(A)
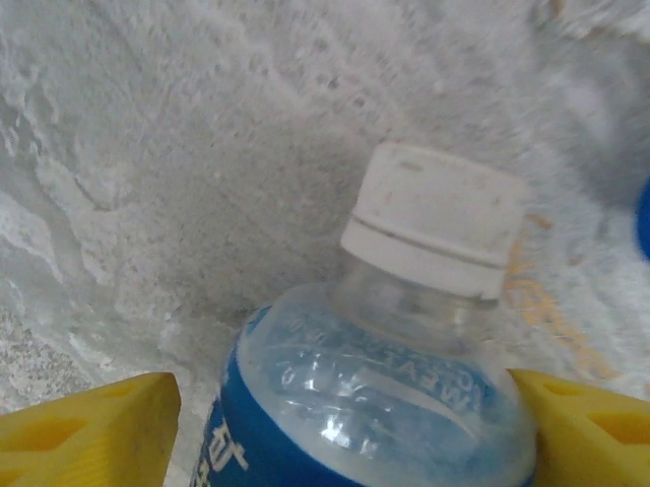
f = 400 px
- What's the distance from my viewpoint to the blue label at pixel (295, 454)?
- About 6.1cm.
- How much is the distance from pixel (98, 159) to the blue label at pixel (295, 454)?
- About 9.4cm.
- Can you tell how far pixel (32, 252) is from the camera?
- About 11.4cm.
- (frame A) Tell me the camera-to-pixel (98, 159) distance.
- About 10.9cm.
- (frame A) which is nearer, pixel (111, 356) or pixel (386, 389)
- Pixel (386, 389).
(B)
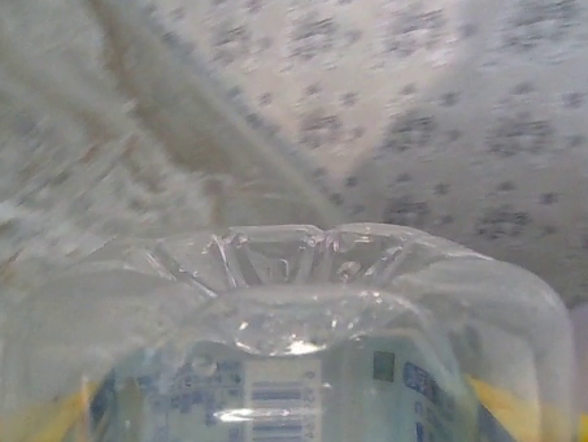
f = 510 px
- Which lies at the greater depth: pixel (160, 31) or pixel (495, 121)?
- Pixel (160, 31).
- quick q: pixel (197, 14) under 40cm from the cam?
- Nope.
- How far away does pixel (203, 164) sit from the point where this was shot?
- About 43.3cm.
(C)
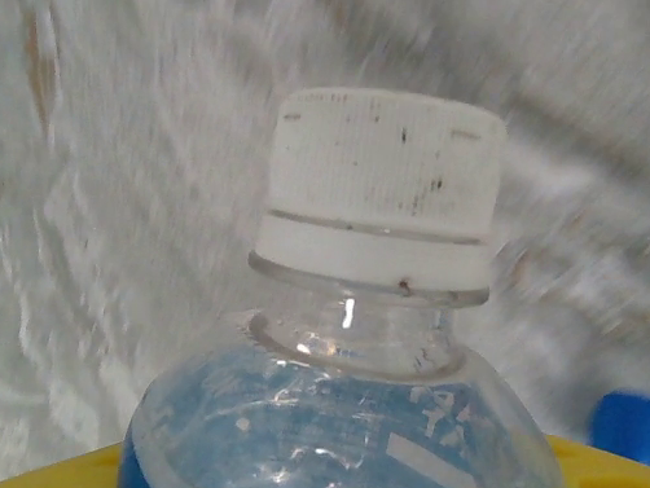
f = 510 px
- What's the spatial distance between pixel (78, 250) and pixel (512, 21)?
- About 17.8cm.
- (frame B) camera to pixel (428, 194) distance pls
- About 47.2cm.
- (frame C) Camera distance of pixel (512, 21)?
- About 19.3cm.
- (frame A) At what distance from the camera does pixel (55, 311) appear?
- About 11.7cm.
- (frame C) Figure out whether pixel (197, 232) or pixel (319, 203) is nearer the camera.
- Pixel (319, 203).
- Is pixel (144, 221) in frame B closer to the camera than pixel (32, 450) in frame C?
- Nope.
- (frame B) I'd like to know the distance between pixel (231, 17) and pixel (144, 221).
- About 20.9cm.
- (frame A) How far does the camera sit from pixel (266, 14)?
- About 10.2cm.
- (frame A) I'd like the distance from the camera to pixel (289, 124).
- About 10.6cm.
